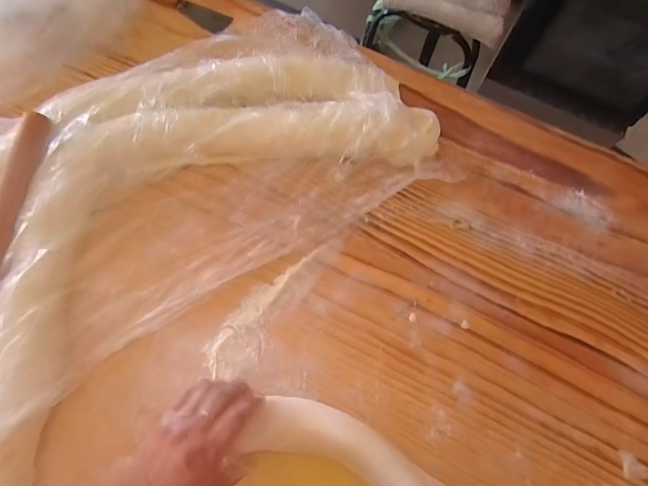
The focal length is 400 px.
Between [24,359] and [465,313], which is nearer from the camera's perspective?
[24,359]

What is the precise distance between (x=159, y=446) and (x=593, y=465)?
1.476 feet

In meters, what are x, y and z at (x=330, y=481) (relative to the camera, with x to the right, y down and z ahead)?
(0.007, 0.245, 0.417)

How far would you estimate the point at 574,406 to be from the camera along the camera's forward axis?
18.20 inches

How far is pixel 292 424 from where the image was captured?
0.397m

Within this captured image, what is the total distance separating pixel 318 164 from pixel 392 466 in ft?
1.189

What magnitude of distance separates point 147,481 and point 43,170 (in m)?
0.361

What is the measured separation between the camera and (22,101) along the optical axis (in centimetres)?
54.8

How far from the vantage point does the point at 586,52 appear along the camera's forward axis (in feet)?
3.420

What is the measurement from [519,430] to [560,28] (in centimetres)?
106.1

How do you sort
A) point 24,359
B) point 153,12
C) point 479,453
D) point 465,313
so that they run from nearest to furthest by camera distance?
point 24,359
point 479,453
point 465,313
point 153,12

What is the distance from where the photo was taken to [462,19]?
3.065 ft

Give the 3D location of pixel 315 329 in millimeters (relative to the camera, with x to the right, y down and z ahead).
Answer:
(-10, 103, 479)

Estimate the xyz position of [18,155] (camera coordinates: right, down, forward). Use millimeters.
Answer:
(-366, -105, 471)

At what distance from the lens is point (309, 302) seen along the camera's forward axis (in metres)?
0.491

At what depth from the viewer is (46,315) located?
428mm

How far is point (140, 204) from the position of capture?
0.516 m

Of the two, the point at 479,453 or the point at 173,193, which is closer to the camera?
the point at 479,453

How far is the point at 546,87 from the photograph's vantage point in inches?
47.65

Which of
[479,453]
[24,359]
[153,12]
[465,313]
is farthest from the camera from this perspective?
[153,12]

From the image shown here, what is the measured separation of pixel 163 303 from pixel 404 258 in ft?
0.991

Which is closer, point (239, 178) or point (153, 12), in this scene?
point (239, 178)

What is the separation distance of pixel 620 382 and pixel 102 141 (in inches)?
27.08
